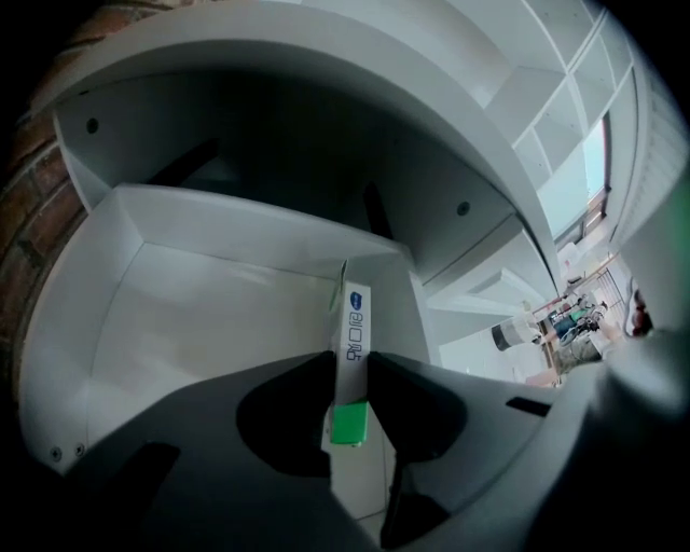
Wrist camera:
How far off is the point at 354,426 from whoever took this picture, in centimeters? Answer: 7.9
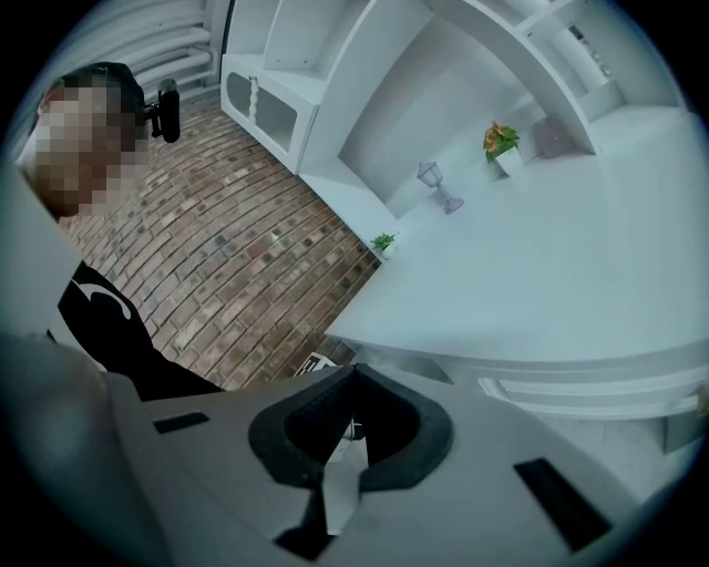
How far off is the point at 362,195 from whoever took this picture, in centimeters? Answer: 70.1
